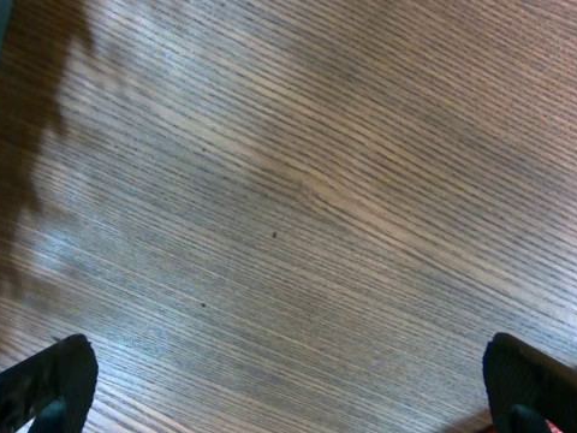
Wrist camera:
Operator: What's the camera depth reading for the point at (369,221)?
Robot: 16.0cm
Operator: What's the camera depth reading for the point at (170,225)?
Robot: 16.8cm
Operator: What's the camera depth reading for the point at (384,110)?
Robot: 15.1cm
Operator: What's the camera depth reading for the point at (198,152)?
Robot: 16.0cm
Operator: What's the camera depth reading for the point at (202,367)?
Robot: 17.9cm
